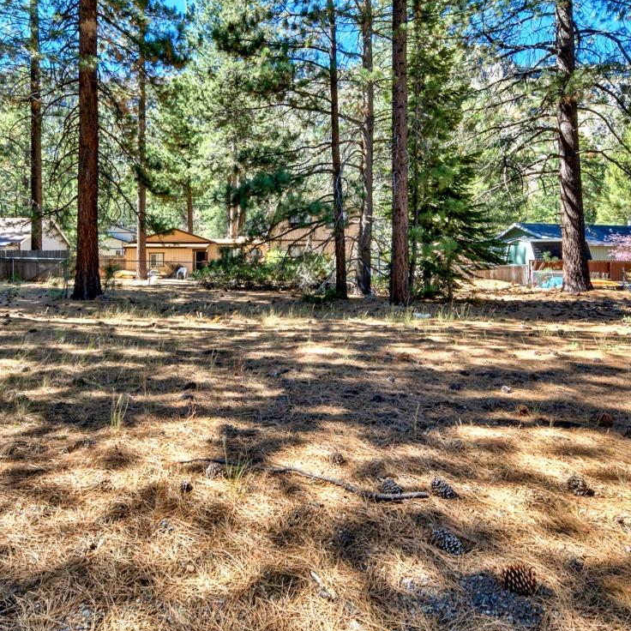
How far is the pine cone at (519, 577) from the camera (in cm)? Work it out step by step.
Edges: (500, 579), (537, 579)
True span ≈ 11.0 cm
Span in pixels = 537 − 500 = 37 px
Focal length ≈ 480 px
Depth = focal length × true span / span in pixels = 480 × 11.0 / 37 = 142.7 cm
